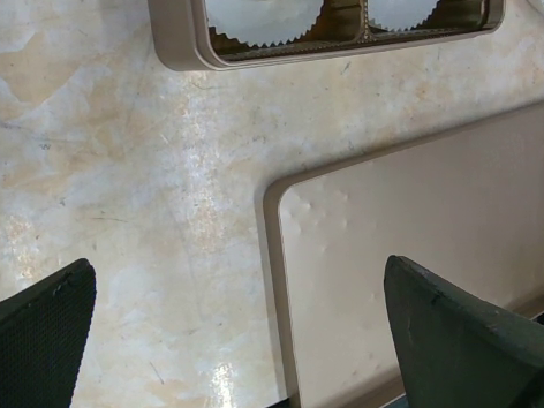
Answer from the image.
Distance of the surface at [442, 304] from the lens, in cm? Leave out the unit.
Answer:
10.9
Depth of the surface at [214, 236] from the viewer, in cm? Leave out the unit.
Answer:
30.3
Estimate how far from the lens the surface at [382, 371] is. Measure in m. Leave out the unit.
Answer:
0.410
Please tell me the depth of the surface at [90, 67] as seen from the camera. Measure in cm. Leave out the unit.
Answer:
24.2
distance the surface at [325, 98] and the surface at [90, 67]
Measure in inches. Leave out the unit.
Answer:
5.8
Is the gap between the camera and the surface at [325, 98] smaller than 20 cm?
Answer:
no
